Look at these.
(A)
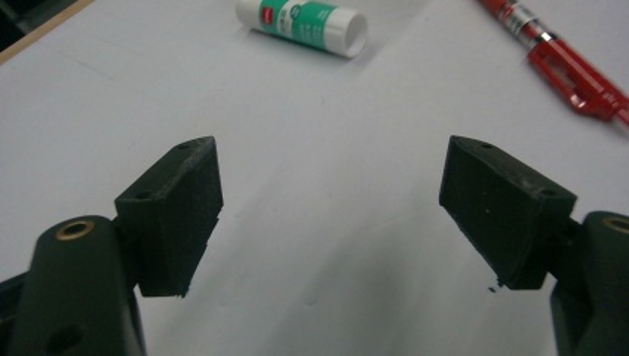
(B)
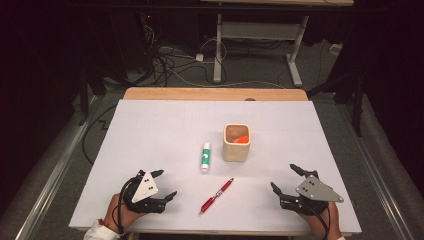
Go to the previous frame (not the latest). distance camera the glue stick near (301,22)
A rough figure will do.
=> 19 centimetres
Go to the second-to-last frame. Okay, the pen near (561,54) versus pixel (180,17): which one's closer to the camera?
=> The pen near (561,54)
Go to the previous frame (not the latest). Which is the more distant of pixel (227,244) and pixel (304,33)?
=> Pixel (304,33)
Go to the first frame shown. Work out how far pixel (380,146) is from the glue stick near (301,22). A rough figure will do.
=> 10 centimetres
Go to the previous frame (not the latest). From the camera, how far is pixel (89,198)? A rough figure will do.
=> 18 centimetres
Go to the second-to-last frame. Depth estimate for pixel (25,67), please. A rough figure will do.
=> 29 centimetres
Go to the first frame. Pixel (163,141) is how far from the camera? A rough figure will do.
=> 19 centimetres
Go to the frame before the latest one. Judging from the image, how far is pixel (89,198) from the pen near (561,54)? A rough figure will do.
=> 26 centimetres
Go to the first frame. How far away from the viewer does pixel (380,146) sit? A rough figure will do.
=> 16 centimetres
